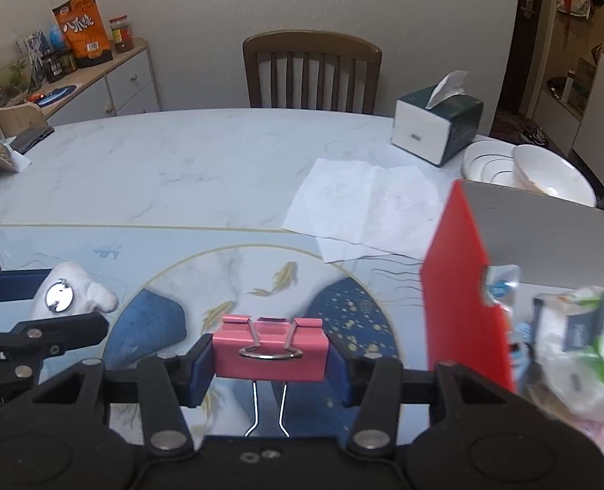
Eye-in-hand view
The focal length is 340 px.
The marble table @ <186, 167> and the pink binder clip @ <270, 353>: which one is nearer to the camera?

pink binder clip

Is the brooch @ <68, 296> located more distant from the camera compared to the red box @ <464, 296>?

No.

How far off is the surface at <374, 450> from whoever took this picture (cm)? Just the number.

5.3

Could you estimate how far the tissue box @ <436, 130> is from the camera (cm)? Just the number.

41.7

